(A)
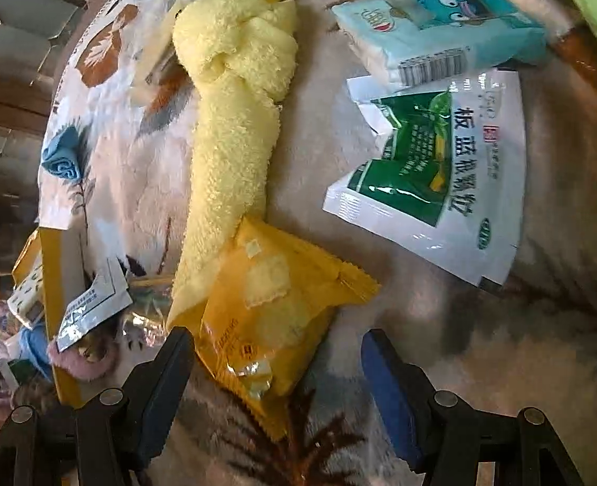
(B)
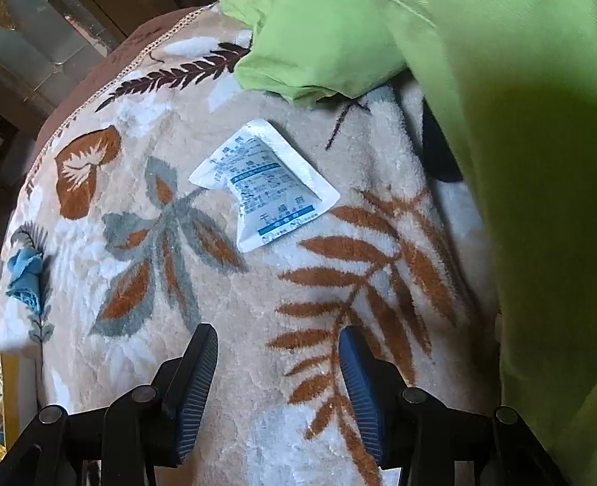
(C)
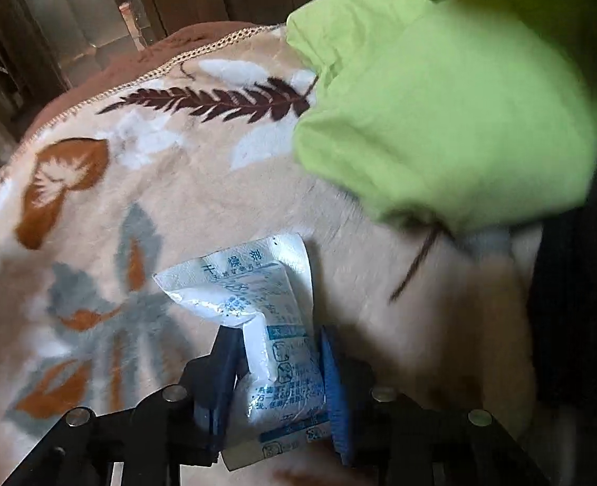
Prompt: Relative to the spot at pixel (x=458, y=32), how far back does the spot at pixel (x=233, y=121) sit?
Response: 143 mm

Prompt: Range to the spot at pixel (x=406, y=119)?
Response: 93 mm

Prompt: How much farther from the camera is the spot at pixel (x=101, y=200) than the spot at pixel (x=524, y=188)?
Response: 103 mm

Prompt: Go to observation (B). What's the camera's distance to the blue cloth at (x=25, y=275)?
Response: 237 mm

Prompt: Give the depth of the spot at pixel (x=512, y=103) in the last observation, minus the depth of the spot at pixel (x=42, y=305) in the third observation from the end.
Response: -132 mm

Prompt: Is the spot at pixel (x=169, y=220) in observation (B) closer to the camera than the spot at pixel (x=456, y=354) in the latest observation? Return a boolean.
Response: false

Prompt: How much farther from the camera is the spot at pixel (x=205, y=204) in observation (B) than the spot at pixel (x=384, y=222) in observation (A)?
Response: 117 mm

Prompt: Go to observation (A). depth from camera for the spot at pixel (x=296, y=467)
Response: 130 mm

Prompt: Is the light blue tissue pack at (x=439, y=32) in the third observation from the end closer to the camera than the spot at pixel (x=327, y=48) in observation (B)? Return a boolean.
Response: true

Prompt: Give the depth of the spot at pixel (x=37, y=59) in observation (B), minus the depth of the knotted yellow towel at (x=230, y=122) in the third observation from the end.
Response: 535 mm

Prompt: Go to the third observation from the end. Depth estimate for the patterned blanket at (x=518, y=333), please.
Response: 92 mm

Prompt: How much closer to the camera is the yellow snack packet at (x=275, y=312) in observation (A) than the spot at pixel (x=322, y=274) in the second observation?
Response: 60 mm

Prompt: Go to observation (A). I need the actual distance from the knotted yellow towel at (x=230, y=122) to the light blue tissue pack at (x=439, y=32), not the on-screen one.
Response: 90 mm

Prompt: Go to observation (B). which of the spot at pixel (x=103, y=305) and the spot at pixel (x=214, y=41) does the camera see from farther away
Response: the spot at pixel (x=214, y=41)

